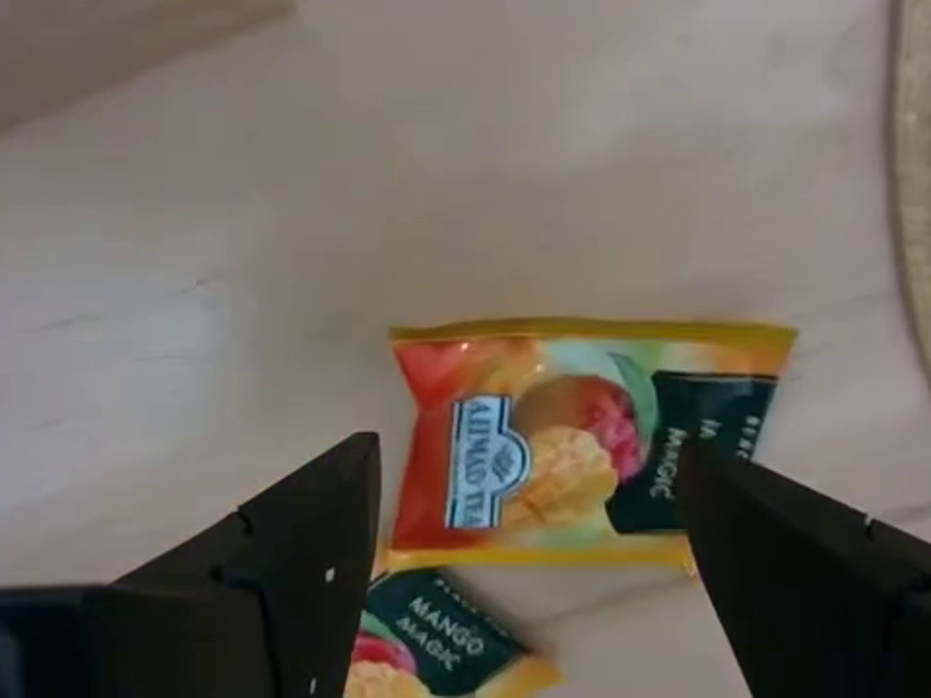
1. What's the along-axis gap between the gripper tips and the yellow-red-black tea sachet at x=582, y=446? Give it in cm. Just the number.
2.7
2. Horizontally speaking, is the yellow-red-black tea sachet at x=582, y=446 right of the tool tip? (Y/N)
Y.
